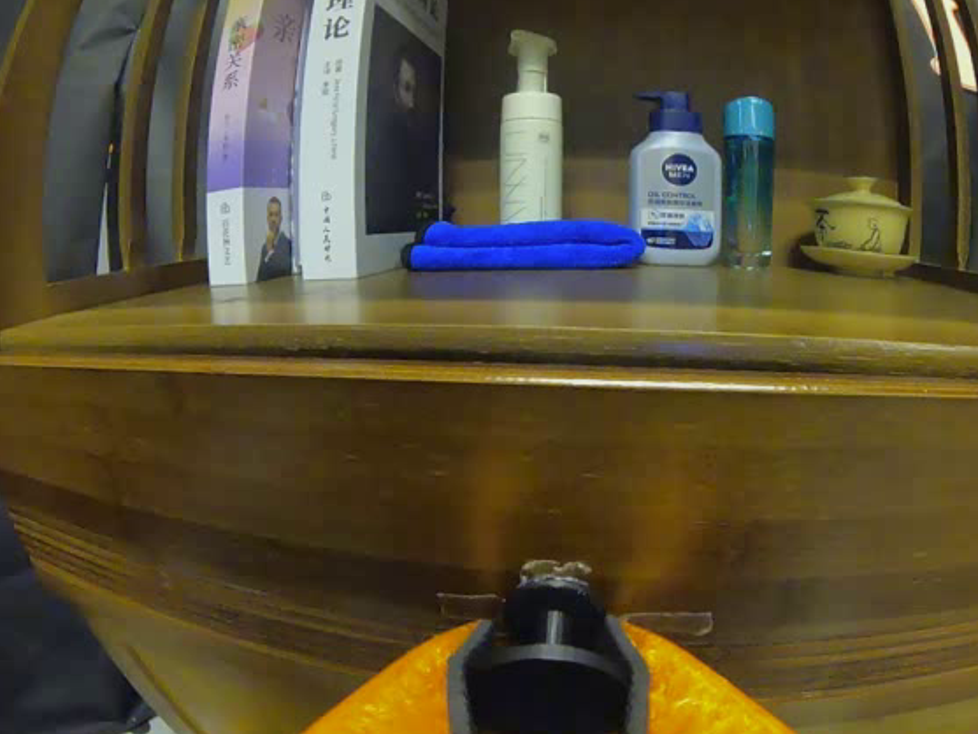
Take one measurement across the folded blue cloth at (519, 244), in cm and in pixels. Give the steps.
Physical size: about 13.3 cm
Edge pixels: (413, 246), (644, 243)
Size in pixels = sqrt((644 - 413)^2 + (246 - 243)^2) = 231 px
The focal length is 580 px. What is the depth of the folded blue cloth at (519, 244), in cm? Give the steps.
Depth = focal length * physical size / size in pixels = 580 * 13.3 / 231 = 33.4 cm
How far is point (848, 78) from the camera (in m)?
0.40
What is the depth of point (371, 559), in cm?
15.6
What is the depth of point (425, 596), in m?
0.16
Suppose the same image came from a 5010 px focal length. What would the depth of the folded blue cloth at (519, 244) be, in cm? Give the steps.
Depth = focal length * physical size / size in pixels = 5010 * 13.3 / 231 = 288.5 cm
